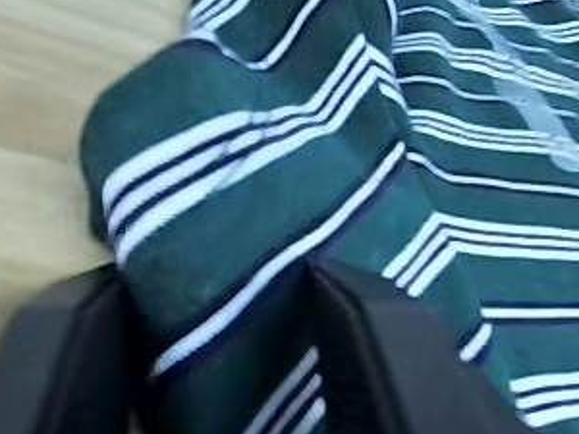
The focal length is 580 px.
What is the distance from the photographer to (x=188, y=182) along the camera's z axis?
10.2 centimetres

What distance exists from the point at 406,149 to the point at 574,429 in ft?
0.234

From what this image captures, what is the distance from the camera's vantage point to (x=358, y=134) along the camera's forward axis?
0.132 metres

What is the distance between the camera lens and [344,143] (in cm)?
12.9

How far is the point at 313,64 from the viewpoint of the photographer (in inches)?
5.39

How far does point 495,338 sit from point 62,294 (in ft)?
0.323

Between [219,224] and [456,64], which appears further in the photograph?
[456,64]

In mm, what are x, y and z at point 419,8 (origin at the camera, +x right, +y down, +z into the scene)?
(38, -63, 194)

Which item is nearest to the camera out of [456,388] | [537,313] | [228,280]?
[456,388]

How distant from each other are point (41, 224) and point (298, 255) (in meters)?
0.047

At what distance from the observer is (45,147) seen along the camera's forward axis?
0.367ft

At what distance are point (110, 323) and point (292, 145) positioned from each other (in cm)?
5.4

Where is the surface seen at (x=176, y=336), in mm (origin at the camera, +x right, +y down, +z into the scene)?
(-17, 19, 89)

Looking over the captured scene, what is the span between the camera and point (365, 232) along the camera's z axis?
0.119 meters

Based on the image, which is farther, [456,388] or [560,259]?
[560,259]

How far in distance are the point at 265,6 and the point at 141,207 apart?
71mm

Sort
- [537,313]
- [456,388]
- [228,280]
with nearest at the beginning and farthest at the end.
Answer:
1. [456,388]
2. [228,280]
3. [537,313]

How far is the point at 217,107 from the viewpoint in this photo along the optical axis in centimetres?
11.3

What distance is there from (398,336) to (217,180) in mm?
44

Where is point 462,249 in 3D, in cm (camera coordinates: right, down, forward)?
(4.0, 0.8, 14.8)

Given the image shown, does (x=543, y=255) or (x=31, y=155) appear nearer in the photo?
(x=31, y=155)

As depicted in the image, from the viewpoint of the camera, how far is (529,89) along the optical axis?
204mm

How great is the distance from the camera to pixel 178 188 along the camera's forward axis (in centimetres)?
10.0
